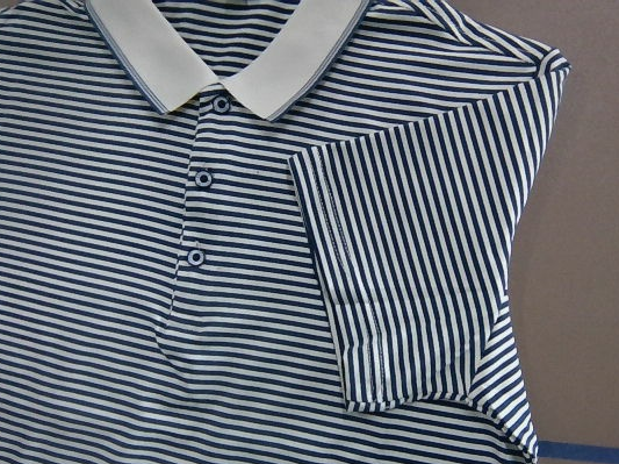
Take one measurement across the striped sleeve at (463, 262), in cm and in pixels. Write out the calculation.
Real size ~ 17.2 cm
Edges: (430, 117), (495, 397)
Apparent size = sqrt((495 - 430)**2 + (397 - 117)**2) = 287 px
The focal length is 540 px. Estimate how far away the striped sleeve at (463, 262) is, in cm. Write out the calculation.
Distance from the camera = focal length * real size / apparent size = 540 * 17.2 / 287 = 32.4 cm
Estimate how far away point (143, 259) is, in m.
0.344
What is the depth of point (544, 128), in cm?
31.8
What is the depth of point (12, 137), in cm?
35.5
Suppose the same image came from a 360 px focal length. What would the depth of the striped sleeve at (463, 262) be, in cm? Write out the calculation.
Distance from the camera = focal length * real size / apparent size = 360 * 17.2 / 287 = 21.6 cm
